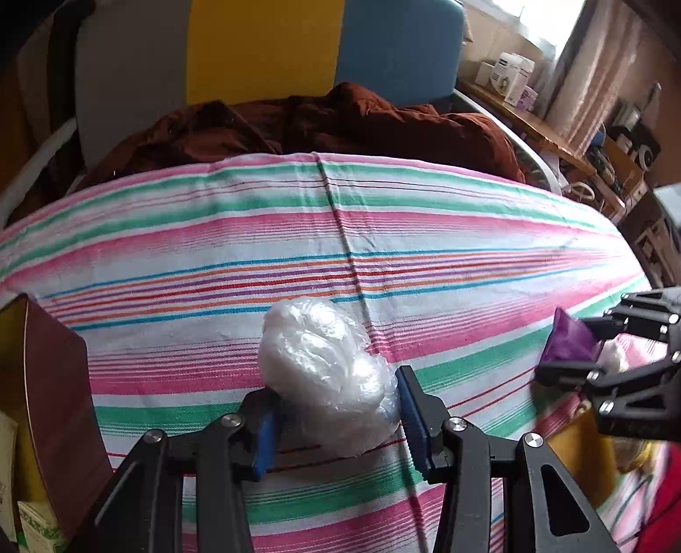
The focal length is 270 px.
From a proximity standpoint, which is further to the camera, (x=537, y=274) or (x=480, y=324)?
(x=537, y=274)

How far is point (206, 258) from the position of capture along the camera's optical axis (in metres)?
0.151

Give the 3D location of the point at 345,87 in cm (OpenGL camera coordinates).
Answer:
(1.0, 40.8, -48.1)

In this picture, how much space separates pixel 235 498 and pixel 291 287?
0.115m

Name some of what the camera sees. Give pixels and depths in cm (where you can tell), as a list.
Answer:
- open box (49, 379)
- brown blanket (344, 124): 44.6 cm

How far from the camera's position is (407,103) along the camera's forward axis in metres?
0.651

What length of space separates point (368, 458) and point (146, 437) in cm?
9.4

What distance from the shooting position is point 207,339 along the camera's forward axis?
12.3cm

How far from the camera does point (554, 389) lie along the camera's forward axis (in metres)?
0.140

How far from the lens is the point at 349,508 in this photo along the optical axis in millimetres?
87

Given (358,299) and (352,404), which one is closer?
(352,404)

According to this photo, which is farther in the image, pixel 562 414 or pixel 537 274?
pixel 537 274

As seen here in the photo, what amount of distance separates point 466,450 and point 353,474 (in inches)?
2.51

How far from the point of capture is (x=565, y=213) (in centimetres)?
31.1

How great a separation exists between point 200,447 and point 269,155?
235 mm

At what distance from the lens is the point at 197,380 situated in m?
0.111

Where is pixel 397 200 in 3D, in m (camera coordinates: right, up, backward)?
(0.047, 0.063, -0.215)

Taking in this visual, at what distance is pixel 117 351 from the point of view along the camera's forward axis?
0.352 ft
